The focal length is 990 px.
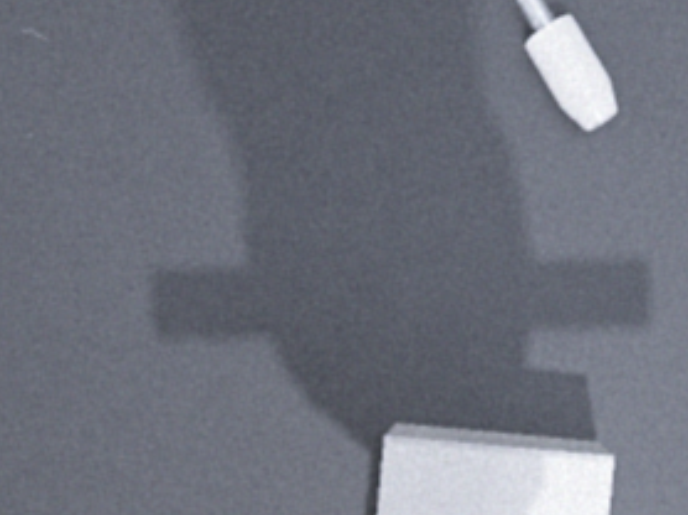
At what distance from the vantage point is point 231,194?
237 mm

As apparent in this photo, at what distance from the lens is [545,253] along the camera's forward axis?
0.740 ft

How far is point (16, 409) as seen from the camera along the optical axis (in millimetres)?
240

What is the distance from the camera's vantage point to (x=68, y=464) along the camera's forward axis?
23.7cm

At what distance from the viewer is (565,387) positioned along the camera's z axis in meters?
0.223

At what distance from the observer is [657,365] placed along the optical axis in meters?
0.220

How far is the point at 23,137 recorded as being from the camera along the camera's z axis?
24.4cm

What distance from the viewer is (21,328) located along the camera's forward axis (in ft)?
0.791
